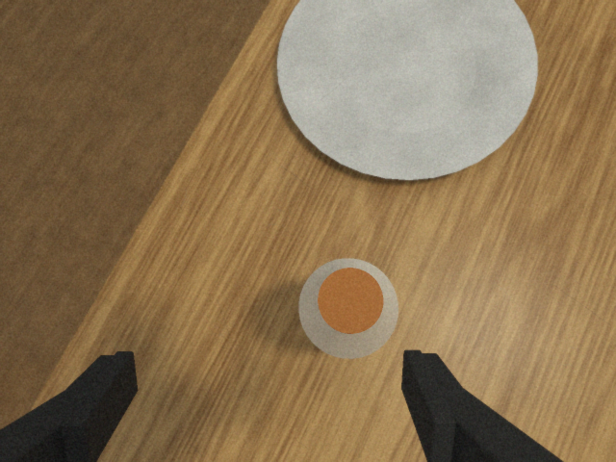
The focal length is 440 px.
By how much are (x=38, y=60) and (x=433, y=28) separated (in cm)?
158.4

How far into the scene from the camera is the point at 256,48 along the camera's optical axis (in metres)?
0.437

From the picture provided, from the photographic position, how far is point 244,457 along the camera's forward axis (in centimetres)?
35.2

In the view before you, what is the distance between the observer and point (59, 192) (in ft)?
4.649

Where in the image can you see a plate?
(407, 81)

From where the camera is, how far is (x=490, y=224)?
15.01 inches

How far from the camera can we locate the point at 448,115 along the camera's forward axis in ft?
1.320

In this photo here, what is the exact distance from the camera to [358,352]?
24.2 cm

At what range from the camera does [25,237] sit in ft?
4.562

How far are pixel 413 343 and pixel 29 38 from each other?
70.02 inches

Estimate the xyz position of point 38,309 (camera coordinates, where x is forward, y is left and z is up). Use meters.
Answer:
(1.335, 0.812, -0.236)

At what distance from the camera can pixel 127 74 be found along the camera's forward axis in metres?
1.499

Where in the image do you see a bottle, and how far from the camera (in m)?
(348, 308), 0.202 m

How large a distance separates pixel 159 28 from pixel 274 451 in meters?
1.548

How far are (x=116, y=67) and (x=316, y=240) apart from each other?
1.414 meters

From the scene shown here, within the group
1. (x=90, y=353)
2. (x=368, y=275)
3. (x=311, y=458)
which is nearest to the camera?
(x=368, y=275)

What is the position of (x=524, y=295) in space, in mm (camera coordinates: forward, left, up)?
(366, -178, -54)

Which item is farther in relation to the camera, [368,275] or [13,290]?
[13,290]

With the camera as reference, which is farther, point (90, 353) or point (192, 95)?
point (192, 95)
